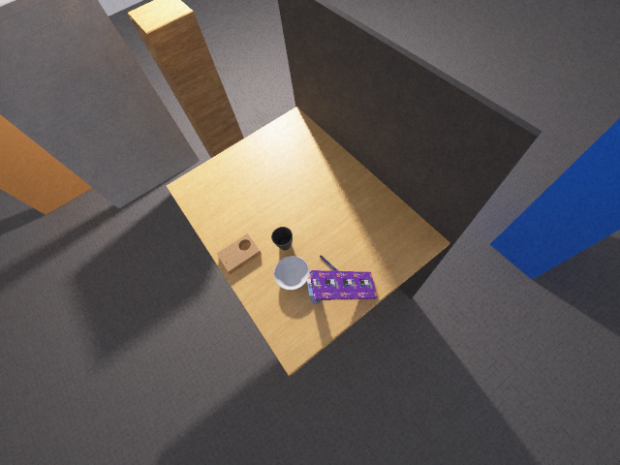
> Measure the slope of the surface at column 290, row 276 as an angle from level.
2°.
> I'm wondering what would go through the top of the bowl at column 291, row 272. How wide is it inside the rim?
5 inches.
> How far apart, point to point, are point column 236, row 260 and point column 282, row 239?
8 inches.
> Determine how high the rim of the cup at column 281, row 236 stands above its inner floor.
3 inches.
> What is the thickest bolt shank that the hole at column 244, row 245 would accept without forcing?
2 inches.
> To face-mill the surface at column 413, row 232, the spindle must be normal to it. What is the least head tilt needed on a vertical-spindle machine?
0°.
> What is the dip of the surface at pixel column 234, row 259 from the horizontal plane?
1°.
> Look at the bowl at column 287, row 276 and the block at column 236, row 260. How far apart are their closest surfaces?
4 inches.
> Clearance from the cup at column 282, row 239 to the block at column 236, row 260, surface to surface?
3 inches.
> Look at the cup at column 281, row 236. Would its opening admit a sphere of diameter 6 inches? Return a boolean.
False
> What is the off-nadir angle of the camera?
27°.
